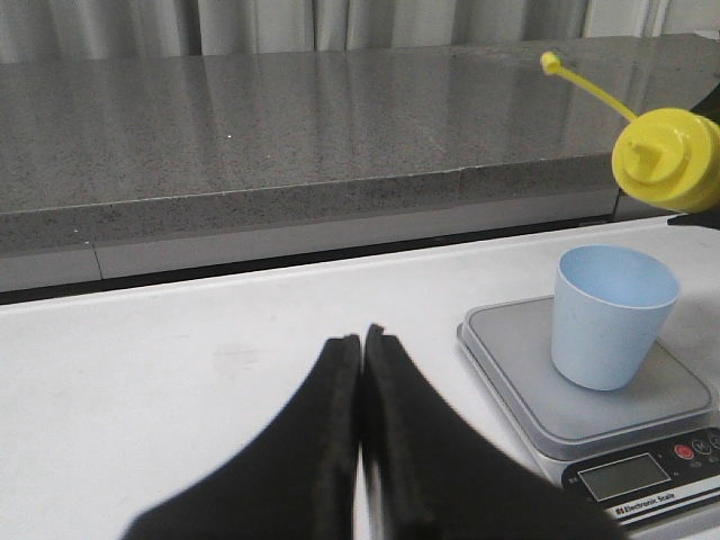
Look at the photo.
Question: Would the cup be on the left or right hand side of a person looking over the camera's shoulder?
Answer: right

Question: If the scale seen at (633, 449) were shoved to the left across the picture, would it head toward the middle or the edge?
Answer: the middle

